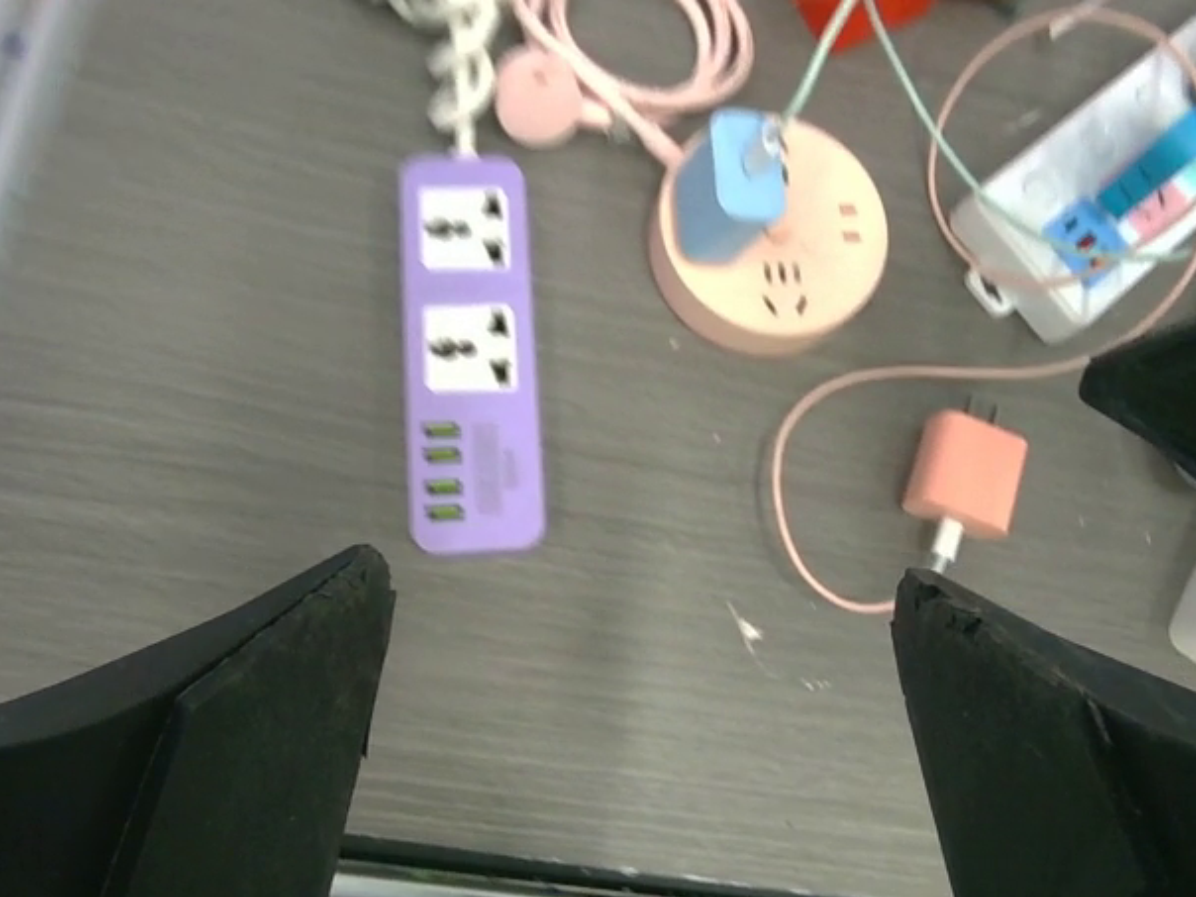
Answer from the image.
Quick one: in the image, is the purple power strip down or up from the blue USB block at (x=727, y=187)? Answer: down
Going by the photo, to move the purple power strip to where the blue USB block at (x=727, y=187) is, would you go right or left? Answer: right
Does the purple power strip have a width above 2 centimetres? (Y/N) Answer: Y
